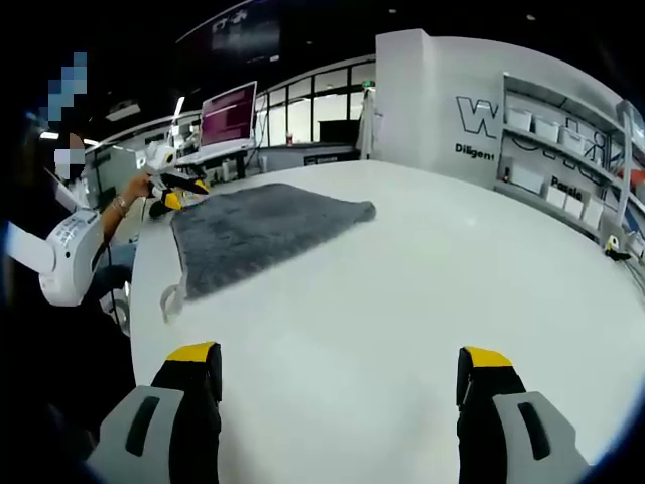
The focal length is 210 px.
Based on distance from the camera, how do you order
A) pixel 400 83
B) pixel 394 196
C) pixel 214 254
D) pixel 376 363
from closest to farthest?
1. pixel 376 363
2. pixel 214 254
3. pixel 394 196
4. pixel 400 83

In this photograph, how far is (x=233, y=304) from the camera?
0.655ft

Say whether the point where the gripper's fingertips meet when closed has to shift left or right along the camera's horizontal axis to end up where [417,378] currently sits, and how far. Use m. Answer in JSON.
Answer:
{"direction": "right", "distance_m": 0.053}

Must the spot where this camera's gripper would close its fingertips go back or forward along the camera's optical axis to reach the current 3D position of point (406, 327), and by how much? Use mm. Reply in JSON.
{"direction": "forward", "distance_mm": 51}

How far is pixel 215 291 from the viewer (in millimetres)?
211

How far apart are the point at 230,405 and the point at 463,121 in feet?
9.612

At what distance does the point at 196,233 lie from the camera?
308 millimetres

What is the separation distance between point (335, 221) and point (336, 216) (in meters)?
0.015

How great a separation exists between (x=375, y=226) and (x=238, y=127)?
646 millimetres

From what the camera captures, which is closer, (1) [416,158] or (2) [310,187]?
(2) [310,187]

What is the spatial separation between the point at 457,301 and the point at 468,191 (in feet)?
2.296

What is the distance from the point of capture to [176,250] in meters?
0.289

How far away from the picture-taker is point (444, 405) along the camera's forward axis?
4.28 inches

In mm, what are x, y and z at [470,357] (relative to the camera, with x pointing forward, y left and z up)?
(79, -67, -52)

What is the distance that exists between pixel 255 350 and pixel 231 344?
24mm

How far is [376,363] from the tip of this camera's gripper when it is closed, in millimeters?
44

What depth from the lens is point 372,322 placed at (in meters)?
0.186

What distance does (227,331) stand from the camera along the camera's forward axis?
0.553 feet

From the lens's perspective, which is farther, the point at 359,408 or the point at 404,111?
the point at 404,111

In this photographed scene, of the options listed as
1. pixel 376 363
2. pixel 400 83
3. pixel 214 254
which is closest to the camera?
pixel 376 363

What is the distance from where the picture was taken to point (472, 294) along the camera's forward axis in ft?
0.693

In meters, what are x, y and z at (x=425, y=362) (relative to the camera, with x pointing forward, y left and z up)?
(0.145, -0.075, -0.090)

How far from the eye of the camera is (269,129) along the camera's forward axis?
520.1 cm

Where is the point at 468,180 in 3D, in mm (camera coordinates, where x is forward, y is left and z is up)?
(2145, -1649, 865)

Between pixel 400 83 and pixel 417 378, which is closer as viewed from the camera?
pixel 417 378

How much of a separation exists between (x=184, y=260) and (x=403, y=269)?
295mm

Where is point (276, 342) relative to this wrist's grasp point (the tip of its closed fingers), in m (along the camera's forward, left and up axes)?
(0.036, 0.060, -0.022)
